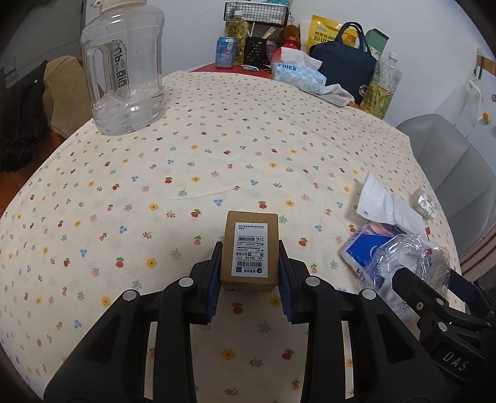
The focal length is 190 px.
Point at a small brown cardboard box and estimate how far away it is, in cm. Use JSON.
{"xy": [235, 283], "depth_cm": 9.5}
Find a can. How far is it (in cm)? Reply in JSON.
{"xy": [226, 44], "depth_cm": 45.1}
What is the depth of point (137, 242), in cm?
12.4
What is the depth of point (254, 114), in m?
0.28
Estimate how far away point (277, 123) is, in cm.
27.0
